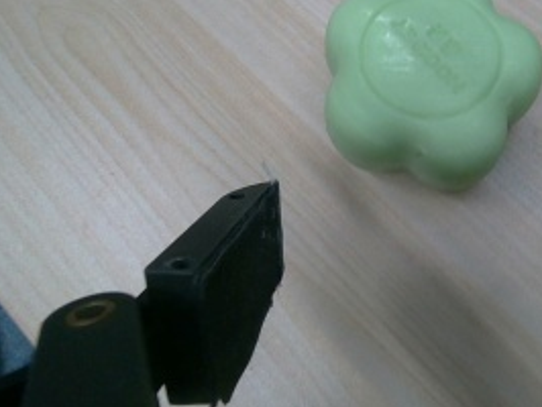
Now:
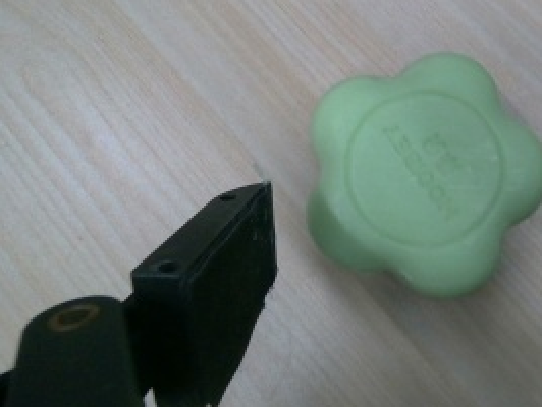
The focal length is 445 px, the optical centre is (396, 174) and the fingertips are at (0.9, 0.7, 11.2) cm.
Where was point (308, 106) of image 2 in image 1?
[321, 47]
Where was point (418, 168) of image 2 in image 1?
[425, 52]
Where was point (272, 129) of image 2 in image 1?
[288, 67]
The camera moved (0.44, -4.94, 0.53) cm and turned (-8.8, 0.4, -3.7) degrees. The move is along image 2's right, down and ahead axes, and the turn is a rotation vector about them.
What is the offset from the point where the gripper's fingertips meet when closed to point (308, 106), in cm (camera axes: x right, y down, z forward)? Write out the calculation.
Match in image 1: (321, 47)
Lens distortion: small
Without the rotation = (321, 47) rotated by (8.8, -0.4, 3.7) degrees = (324, -36)
Parallax in y = -36 - 106 = -142 px
Pixels from centre = -36 - 174 = -210 px
Depth = (focal length * move down - pixels from centre * move ahead) / parallax = (445 * (-4.94) - (-210) * 0.53) / (-142) = (-2198.3 - (-111.3)) / (-142) = -2087 / (-142) = 14.7 cm
Right of the camera = (x - centre x) * depth / focal length = (308 - 396) * 14.7 / 445 = -2.9 cm
Down from the camera = (y - centre y) * depth / focal length = (106 - 174) * 14.7 / 445 = -2.2 cm
From the fingertips = (right, down, depth) - fingertips = (-2.9, -2.2, 14.7) - (0.9, 0.7, 11.2) = (-3.8, -2.9, 3.5) cm
Between the fingers? no
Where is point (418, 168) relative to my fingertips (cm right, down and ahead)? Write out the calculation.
Match in image 1: (425, 52)
Lens distortion: small
Without the rotation = (425, 52) rotated by (8.8, -0.4, 3.7) degrees = (434, -23)
Parallax in y = -23 - 168 = -191 px
Pixels from centre = -23 - 174 = -197 px
Depth = (focal length * move down - pixels from centre * move ahead) / parallax = (445 * (-4.94) - (-197) * 0.53) / (-191) = (-2198.3 - (-104.41)) / (-191) = -2093.89 / (-191) = 11.0 cm
Right of the camera = (x - centre x) * depth / focal length = (418 - 396) * 11.0 / 445 = 0.5 cm
Down from the camera = (y - centre y) * depth / focal length = (168 - 174) * 11.0 / 445 = -0.1 cm
From the fingertips = (right, down, depth) - fingertips = (0.5, -0.1, 11.0) - (0.9, 0.7, 11.2) = (-0.4, -0.8, -0.2) cm
Between the fingers? yes
